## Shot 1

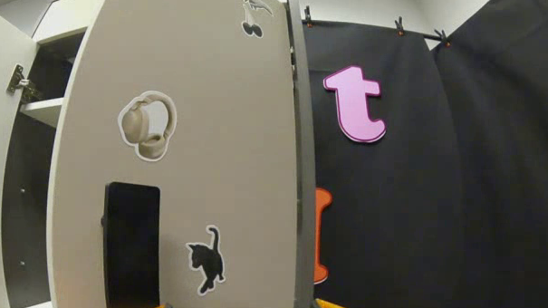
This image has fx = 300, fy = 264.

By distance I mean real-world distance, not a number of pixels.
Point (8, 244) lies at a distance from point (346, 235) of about 32.0 inches.
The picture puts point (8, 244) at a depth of 12.9 inches.
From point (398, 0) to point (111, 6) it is 72.3 inches.
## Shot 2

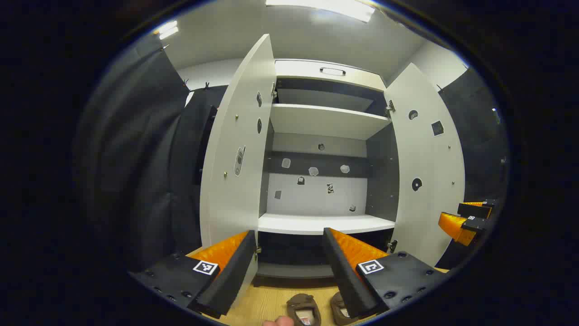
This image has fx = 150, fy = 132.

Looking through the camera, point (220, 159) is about 6.8 inches away.
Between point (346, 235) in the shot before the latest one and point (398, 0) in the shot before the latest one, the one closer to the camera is point (346, 235) in the shot before the latest one.
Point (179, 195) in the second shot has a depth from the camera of 28.4 inches.
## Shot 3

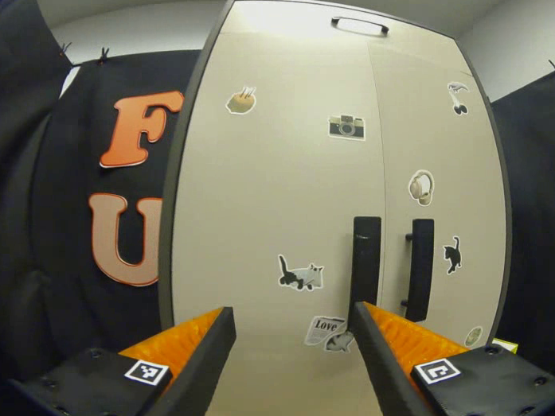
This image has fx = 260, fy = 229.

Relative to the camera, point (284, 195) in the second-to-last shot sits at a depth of 27.5 inches.
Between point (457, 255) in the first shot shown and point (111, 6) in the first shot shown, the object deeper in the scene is point (457, 255) in the first shot shown.
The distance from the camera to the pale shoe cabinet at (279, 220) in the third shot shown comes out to 10.9 inches.
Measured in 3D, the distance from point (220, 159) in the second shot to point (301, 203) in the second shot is 22.9 inches.
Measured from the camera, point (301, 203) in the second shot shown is 27.2 inches away.
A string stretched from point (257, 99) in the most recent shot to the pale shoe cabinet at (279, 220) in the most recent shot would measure 7.0 inches.
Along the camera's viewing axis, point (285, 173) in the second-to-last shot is 28.1 inches out.
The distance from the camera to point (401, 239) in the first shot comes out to 29.3 inches.
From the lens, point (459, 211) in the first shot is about 29.3 inches away.
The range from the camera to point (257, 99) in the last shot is 11.8 inches.
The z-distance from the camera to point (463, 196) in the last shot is 11.4 inches.
